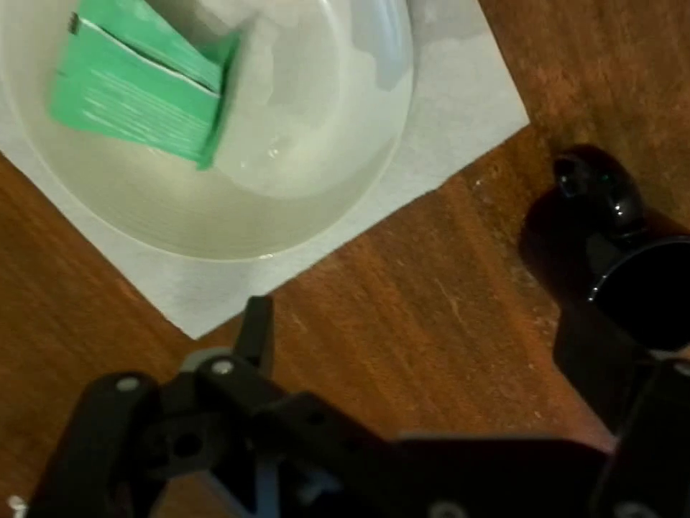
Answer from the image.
Tell me the distance between the camera and the cup at x=658, y=291. (in cm) Leave out the unit. 34.0
Tell me the distance between the camera and the point at x=535, y=180. (in cm) Leave out the unit. 36.8
Tell me the distance between the camera and the point at x=125, y=42. (in cm) Leave out the unit. 26.6
Tell me the distance between the camera and the point at x=310, y=324. (in cm) Leave out the unit. 40.2
